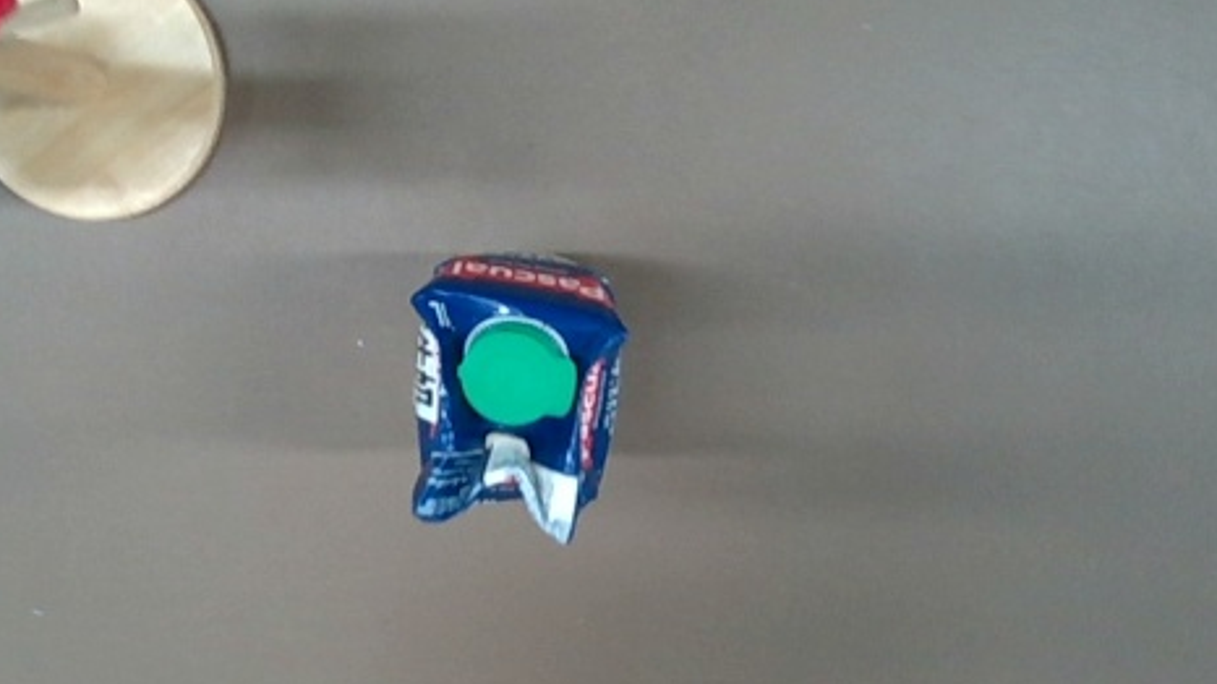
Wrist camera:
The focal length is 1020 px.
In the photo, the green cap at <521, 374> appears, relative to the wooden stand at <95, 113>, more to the right.
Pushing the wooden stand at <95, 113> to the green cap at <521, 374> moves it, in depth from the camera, closer
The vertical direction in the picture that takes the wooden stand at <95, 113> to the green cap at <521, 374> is down.
